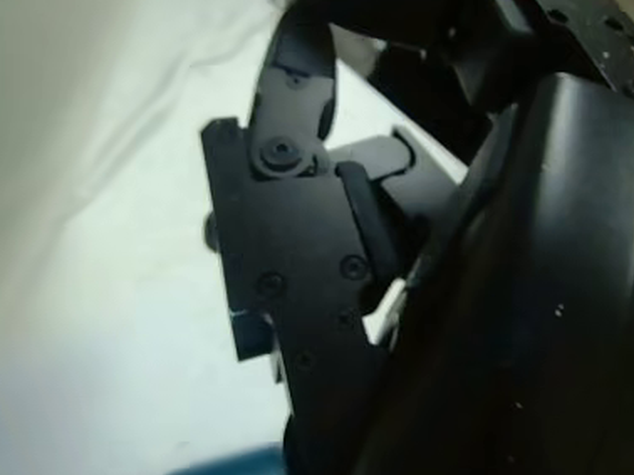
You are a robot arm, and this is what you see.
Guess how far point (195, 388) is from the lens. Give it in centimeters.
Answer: That's 21.9 cm.
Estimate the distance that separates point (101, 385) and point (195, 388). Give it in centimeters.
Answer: Looks like 3.5 cm.
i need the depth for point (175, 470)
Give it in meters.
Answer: That's 0.195 m.
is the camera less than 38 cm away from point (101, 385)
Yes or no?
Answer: Yes.
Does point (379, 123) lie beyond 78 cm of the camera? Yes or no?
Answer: No.
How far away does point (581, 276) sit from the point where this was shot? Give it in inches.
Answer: 2.1 in or so.
